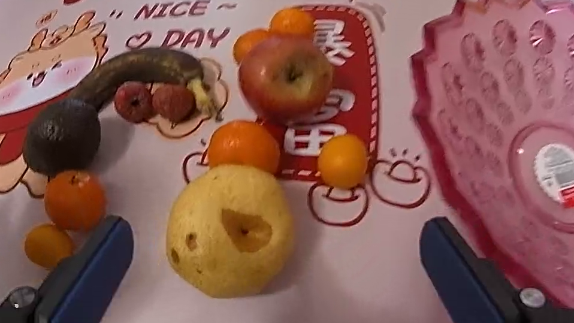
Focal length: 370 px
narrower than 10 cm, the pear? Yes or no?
Yes.
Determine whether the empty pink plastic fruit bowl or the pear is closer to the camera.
Going with the pear.
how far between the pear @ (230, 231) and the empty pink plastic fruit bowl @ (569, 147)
It's about 26.2 cm.
